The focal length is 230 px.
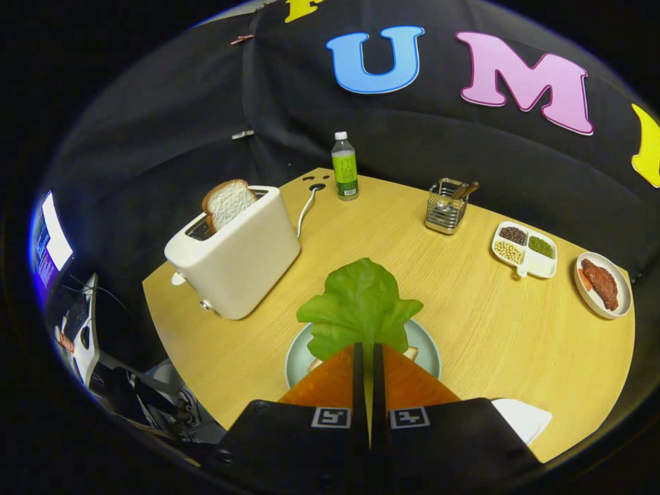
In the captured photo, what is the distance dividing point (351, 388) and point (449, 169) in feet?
2.120

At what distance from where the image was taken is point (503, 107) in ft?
1.049

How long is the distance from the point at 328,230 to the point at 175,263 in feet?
1.131

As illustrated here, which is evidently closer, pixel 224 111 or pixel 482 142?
pixel 482 142

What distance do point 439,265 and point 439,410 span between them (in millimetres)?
374

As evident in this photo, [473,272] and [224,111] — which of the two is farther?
[224,111]

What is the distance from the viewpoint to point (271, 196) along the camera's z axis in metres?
0.346

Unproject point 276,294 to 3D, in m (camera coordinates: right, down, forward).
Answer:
(-0.098, 0.094, 0.399)

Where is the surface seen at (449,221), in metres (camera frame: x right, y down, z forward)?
(0.245, -0.064, 0.431)

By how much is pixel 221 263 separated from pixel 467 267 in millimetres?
414

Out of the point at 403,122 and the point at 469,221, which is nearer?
the point at 469,221

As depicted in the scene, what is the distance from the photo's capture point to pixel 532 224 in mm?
448

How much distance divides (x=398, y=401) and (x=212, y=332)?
0.378m

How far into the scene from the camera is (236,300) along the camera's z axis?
33.6 centimetres

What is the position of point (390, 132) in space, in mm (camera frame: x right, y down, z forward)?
(162, -395, 589)

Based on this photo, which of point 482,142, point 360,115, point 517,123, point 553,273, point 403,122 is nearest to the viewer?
point 553,273

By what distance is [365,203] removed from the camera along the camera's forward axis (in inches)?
23.69

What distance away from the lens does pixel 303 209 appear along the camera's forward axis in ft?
1.953

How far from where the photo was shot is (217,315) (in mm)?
378

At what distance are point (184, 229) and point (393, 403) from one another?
0.381 meters

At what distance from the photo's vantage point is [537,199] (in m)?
0.401

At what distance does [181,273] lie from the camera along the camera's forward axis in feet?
0.923

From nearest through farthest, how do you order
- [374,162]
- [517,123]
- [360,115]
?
[517,123]
[360,115]
[374,162]
